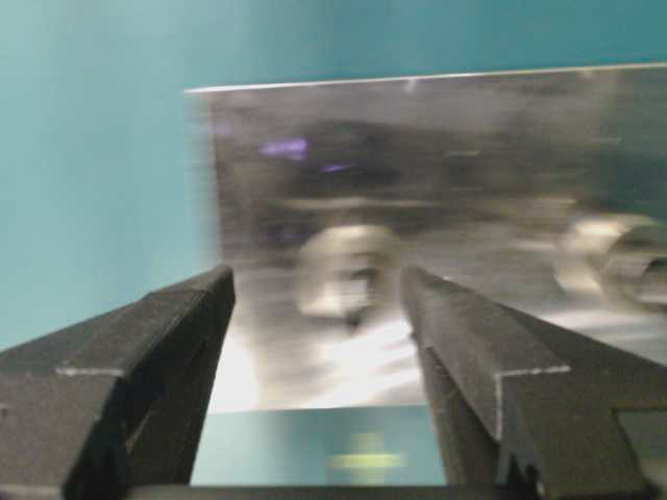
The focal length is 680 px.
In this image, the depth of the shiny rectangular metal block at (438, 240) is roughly 8 inches.
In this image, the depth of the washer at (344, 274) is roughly 8 inches.
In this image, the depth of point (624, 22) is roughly 8 inches.
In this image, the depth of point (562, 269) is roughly 8 inches.
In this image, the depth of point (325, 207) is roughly 8 inches.
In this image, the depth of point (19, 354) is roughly 4 inches.
